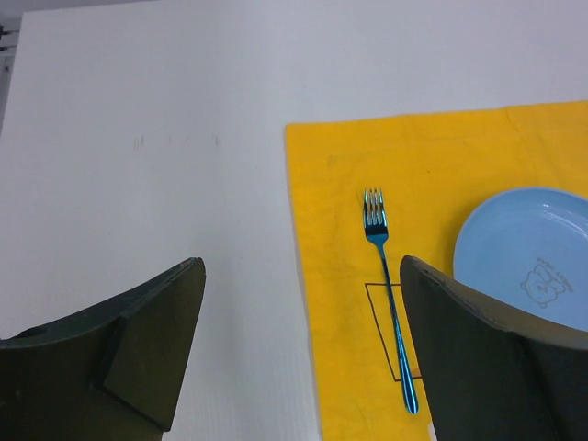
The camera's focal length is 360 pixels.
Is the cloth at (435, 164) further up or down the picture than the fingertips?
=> up
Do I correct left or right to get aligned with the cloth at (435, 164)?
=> right
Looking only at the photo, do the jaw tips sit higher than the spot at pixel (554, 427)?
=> yes
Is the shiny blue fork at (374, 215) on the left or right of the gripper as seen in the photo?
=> right
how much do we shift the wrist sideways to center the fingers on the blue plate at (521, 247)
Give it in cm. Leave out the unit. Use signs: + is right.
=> +22.6
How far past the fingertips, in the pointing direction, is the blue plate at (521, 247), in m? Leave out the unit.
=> 0.135
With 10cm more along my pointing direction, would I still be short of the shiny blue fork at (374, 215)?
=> yes
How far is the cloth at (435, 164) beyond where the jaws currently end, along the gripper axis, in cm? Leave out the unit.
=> 23.2
